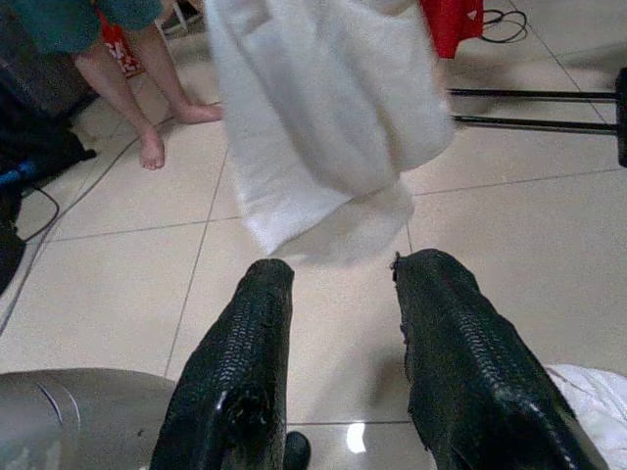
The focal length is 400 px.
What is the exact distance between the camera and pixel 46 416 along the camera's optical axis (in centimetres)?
23.7

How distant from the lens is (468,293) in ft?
0.238

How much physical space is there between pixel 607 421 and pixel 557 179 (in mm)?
524

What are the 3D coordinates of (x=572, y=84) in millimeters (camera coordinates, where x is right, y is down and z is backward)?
(694, -387, -1039)

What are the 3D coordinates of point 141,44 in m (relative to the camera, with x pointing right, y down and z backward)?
(-0.515, -0.556, -1.171)

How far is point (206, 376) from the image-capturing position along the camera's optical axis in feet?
0.195

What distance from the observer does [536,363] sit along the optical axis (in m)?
0.059

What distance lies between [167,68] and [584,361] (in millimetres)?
1330

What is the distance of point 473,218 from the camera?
885mm

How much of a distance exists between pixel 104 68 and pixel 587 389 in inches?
53.98

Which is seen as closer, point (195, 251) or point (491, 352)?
point (491, 352)

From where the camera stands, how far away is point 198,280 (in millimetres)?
959

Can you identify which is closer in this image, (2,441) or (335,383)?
(2,441)

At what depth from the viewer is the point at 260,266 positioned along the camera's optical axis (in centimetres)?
8.6

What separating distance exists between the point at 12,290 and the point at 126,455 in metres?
1.101

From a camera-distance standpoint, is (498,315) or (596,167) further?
(596,167)

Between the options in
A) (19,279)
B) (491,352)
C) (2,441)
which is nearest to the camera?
(491,352)

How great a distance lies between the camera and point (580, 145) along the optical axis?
938 mm

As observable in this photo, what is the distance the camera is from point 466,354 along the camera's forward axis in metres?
0.061

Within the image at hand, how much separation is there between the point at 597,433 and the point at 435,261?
0.703 m

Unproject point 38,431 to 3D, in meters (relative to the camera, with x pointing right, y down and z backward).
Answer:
(-0.161, 0.118, -0.229)

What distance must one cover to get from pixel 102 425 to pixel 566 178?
0.996m

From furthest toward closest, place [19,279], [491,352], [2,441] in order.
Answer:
1. [19,279]
2. [2,441]
3. [491,352]
